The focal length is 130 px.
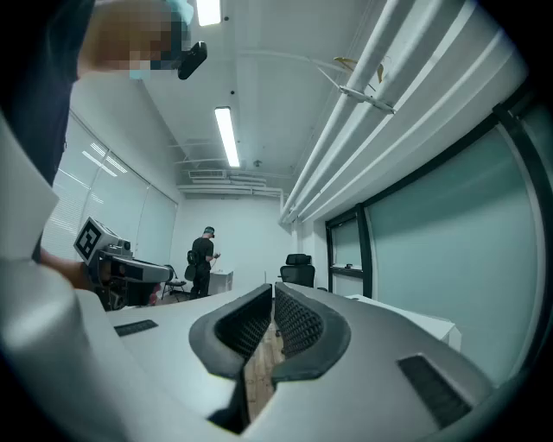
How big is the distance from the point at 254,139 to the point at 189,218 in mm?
2621

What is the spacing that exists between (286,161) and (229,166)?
1512 mm

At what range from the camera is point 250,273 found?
10.258 ft

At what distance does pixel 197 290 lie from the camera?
7.550ft

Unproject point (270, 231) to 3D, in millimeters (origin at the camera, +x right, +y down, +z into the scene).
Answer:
(-83, 336, 3477)

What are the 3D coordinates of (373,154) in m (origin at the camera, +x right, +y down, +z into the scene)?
(0.907, -0.594, 0.950)

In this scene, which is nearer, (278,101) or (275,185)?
(278,101)

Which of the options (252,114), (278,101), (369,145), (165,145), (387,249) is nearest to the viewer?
(369,145)

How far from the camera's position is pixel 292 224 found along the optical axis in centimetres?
322.9

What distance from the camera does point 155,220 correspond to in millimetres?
2311

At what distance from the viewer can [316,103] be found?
62.34 inches

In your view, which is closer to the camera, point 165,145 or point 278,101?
point 278,101

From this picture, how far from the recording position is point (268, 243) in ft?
11.10

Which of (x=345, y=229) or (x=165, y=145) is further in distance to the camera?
(x=165, y=145)

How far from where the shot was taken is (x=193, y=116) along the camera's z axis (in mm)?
1788

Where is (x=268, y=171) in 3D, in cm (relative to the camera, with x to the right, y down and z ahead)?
(-15.3, -129.5, 341.2)

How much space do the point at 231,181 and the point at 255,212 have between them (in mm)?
1041

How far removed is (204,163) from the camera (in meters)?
3.11

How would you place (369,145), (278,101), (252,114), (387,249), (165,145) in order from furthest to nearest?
(165,145) > (252,114) > (278,101) > (387,249) > (369,145)

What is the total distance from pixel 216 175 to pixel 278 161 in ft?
5.12

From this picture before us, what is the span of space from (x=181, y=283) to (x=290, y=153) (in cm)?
387.1

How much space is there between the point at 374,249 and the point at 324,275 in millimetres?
1144

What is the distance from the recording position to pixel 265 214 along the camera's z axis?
3585 millimetres
